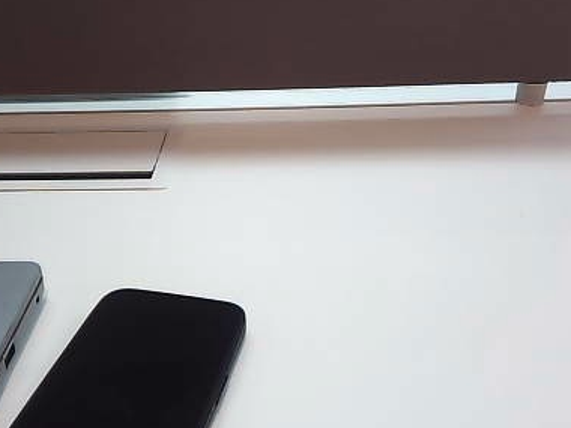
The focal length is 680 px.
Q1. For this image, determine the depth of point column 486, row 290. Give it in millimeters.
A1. 386 mm

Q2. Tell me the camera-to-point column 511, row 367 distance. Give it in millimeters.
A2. 333 mm

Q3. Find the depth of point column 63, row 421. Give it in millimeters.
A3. 286 mm

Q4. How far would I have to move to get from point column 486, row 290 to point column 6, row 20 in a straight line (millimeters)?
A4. 444 mm

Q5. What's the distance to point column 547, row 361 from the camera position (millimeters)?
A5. 337 mm

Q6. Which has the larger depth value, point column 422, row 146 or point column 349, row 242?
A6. Point column 422, row 146

